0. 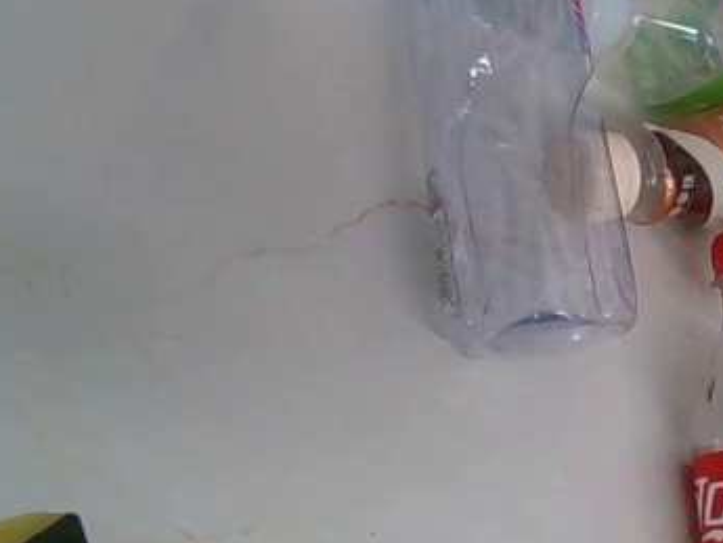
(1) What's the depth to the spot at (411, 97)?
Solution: 27.3 cm
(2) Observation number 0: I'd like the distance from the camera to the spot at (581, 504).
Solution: 25.8 cm
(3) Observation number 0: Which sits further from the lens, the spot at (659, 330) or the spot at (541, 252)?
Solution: the spot at (659, 330)
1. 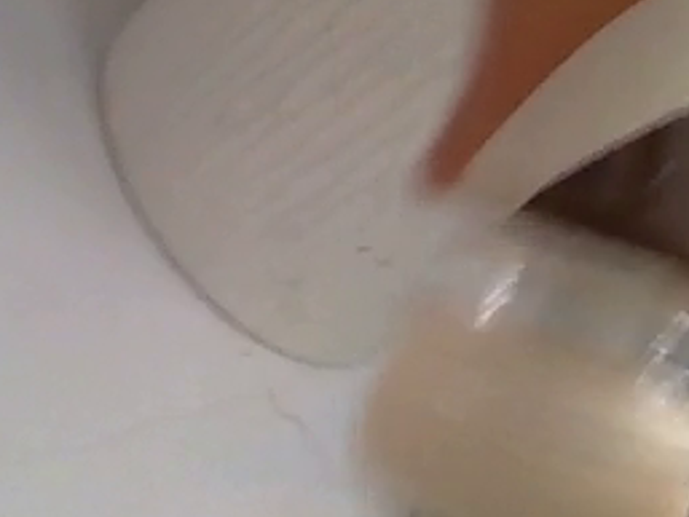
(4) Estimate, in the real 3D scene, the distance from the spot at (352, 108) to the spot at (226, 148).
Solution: 6.8 cm
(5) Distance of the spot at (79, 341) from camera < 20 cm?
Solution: no
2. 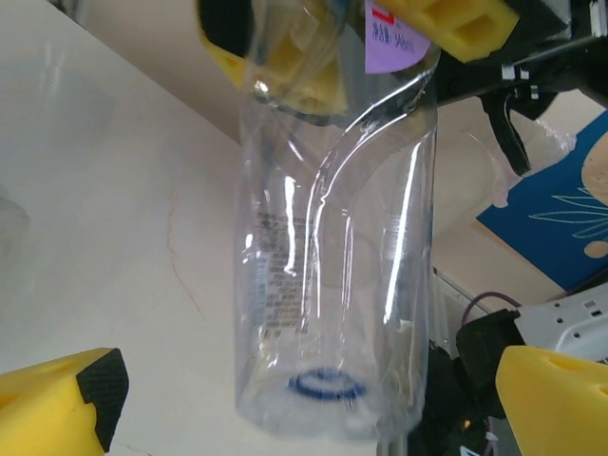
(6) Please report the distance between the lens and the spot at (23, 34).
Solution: 47.9 cm
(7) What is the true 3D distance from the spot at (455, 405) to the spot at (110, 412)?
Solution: 41.3 cm
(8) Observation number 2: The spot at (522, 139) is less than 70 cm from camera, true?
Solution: yes
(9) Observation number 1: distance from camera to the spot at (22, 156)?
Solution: 42.9 cm
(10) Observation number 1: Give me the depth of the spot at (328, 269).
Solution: 44.0 cm
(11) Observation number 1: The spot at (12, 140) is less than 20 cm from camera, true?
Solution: no
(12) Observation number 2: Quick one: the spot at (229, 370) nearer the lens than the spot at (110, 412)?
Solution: no
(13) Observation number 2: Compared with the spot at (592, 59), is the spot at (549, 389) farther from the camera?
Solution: no
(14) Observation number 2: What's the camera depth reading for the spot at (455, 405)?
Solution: 40.8 cm
